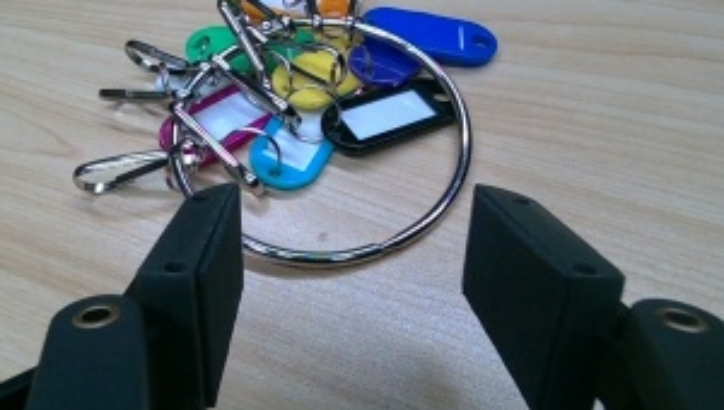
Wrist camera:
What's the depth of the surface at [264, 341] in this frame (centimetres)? 12.6cm
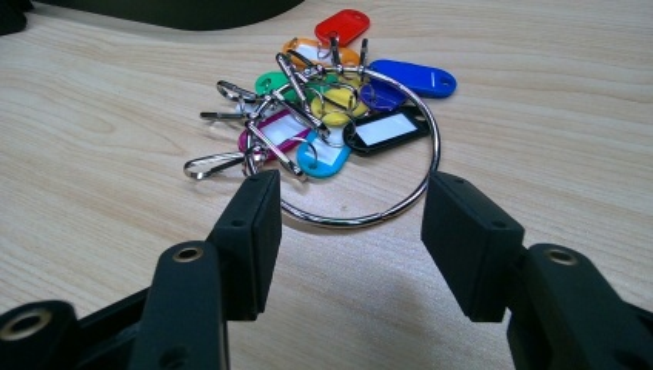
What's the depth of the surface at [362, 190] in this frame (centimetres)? 14.5cm
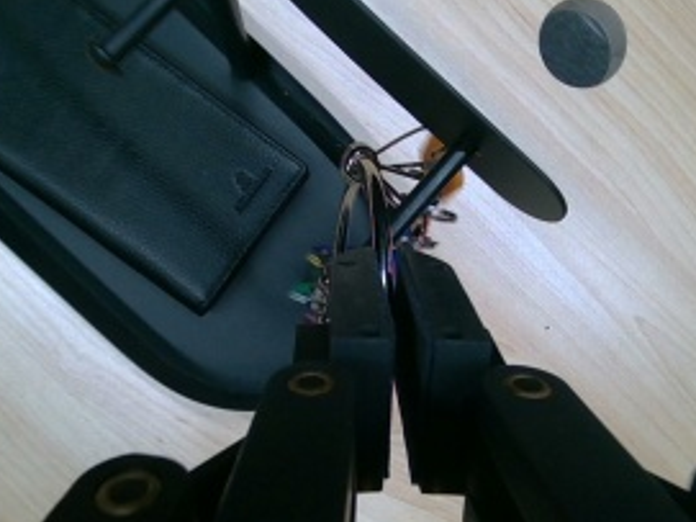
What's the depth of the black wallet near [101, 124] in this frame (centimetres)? 27.4cm
